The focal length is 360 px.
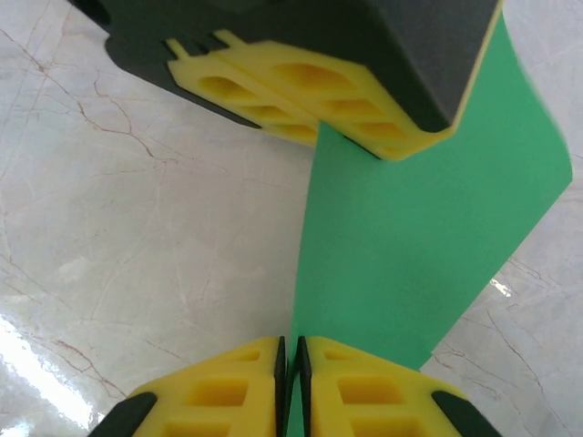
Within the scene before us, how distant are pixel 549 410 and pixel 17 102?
214mm

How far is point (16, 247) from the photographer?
0.11 metres

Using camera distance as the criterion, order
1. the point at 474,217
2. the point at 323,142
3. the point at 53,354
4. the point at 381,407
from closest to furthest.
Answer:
the point at 381,407 < the point at 323,142 < the point at 53,354 < the point at 474,217

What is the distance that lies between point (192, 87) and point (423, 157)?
0.08 m

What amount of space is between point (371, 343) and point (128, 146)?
0.351 feet

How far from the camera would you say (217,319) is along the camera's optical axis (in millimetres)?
116

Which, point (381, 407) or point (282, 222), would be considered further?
point (282, 222)

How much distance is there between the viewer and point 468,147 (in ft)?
0.42

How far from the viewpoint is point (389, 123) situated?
6.8 cm

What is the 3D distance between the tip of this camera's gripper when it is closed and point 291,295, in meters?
0.03

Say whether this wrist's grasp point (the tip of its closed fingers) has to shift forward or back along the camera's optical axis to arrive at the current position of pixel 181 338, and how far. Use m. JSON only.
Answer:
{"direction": "forward", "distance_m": 0.020}

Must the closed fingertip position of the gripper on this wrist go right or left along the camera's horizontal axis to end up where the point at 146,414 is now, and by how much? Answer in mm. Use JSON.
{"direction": "left", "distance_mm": 24}

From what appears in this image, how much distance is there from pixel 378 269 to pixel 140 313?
0.08 m

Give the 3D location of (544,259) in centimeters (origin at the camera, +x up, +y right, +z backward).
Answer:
(-1.5, 9.9, -13.7)

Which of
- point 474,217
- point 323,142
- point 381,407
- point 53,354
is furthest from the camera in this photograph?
point 474,217

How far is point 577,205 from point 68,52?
208mm

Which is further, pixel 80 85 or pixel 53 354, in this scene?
pixel 80 85

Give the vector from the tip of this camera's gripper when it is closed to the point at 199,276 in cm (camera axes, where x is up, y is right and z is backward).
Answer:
(1.6, -3.0, -2.6)

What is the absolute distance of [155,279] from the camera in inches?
4.57

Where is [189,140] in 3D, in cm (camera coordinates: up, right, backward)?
(2.9, -3.6, -12.9)

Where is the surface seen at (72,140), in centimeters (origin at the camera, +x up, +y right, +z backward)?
(2.8, -7.5, -12.4)

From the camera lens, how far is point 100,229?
0.386ft

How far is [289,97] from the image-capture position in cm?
6.2

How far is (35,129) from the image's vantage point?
12.3 cm

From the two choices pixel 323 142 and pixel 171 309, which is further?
pixel 171 309

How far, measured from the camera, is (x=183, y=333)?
0.371 ft

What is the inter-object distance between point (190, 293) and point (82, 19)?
0.11m
